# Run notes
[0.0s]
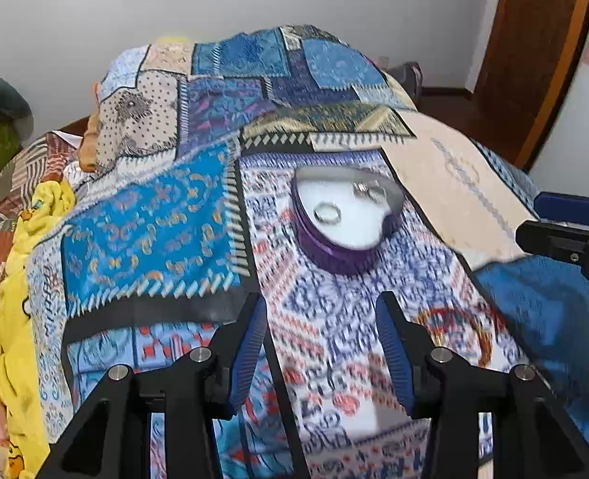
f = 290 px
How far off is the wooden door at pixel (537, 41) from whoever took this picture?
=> around 94.0cm
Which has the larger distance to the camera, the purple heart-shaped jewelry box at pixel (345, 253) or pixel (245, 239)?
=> pixel (245, 239)
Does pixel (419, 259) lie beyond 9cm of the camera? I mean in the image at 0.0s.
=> yes
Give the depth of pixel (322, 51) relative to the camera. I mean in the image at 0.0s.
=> around 67.1cm
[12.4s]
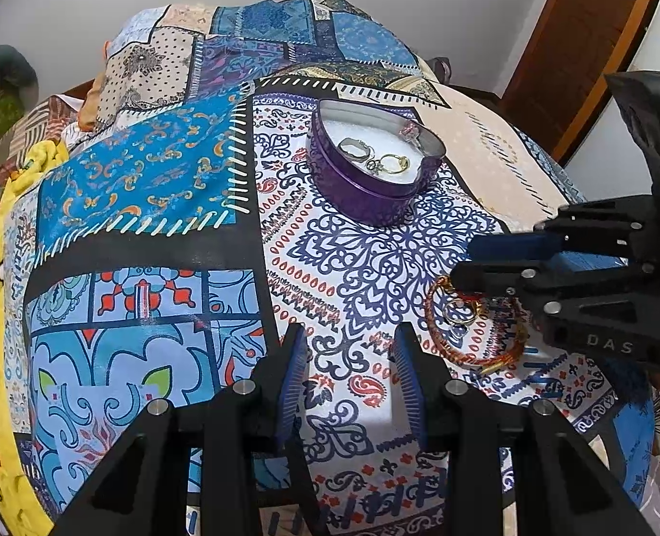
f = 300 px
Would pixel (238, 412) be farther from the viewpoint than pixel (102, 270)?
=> no
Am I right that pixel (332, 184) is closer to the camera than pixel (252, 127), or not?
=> yes
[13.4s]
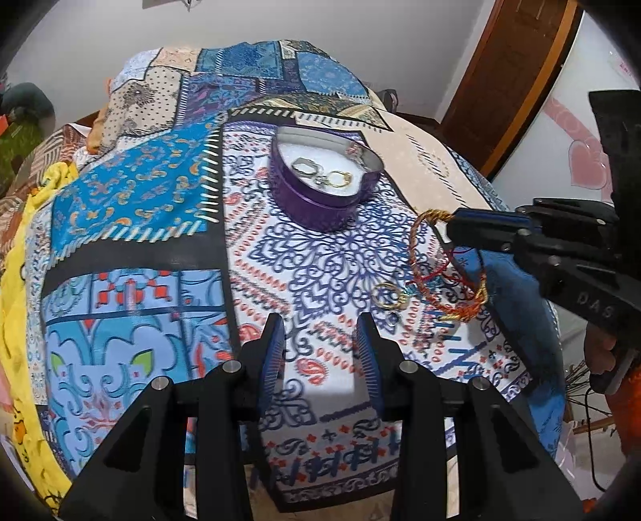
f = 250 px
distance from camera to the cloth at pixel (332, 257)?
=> around 16.7cm
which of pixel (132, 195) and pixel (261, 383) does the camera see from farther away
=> pixel (132, 195)
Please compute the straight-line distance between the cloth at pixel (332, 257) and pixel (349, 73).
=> around 75.5cm
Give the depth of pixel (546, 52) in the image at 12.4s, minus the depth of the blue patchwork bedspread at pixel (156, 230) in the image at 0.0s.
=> 86.3cm
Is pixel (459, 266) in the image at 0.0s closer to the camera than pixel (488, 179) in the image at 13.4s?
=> yes
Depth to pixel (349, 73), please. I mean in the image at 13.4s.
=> around 62.6cm
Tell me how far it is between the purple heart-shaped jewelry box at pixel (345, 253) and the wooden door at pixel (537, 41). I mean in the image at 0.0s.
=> around 198.4cm
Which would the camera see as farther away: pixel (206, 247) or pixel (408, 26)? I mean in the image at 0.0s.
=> pixel (408, 26)
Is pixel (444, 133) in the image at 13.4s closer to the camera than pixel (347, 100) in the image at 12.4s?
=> no
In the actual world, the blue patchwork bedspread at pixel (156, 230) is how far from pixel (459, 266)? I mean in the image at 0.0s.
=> around 27.7cm
